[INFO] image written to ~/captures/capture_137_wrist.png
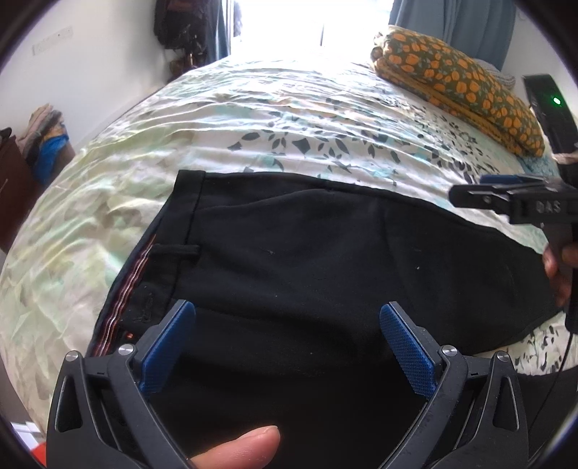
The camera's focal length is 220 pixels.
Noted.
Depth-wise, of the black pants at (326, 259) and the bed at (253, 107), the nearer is the black pants.
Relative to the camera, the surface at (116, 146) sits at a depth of 11.0 in.
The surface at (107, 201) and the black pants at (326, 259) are 10.7 in apart.
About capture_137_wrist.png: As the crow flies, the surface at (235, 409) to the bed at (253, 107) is 17.0 in.
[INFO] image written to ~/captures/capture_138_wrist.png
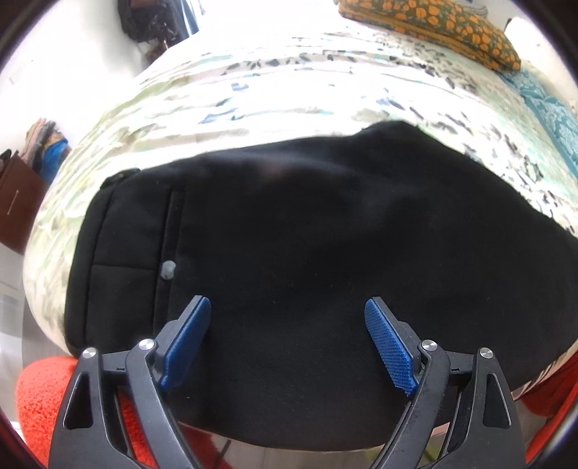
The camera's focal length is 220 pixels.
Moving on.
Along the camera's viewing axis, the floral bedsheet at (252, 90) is 10.5 in out.
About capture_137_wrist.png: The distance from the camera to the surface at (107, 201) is 8.5 in.
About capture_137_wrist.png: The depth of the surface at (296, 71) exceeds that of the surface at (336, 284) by 15.4 in.
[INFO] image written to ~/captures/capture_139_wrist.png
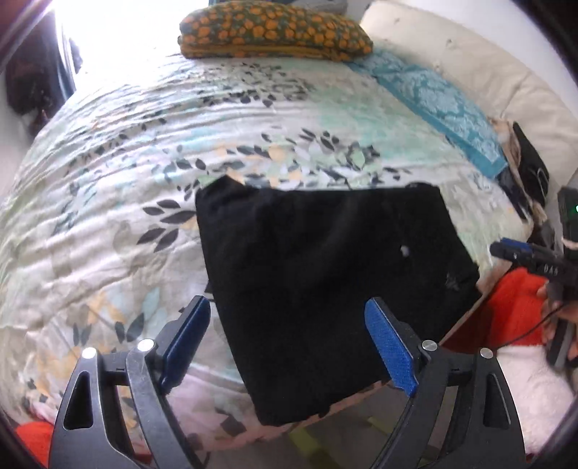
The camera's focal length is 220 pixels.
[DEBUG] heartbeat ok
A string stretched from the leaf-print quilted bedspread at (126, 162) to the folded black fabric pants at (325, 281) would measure 14.5 in.
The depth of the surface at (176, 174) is 11.5 in.
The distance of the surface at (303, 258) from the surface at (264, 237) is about 1.5 in.
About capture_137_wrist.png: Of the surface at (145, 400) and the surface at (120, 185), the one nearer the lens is the surface at (145, 400).
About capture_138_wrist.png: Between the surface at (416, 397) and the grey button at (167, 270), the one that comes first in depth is the surface at (416, 397).
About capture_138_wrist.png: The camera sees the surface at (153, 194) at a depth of 5.5 in.
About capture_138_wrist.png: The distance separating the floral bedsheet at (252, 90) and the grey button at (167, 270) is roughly 10.9 in.
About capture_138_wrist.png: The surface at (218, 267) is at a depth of 5.0 in.
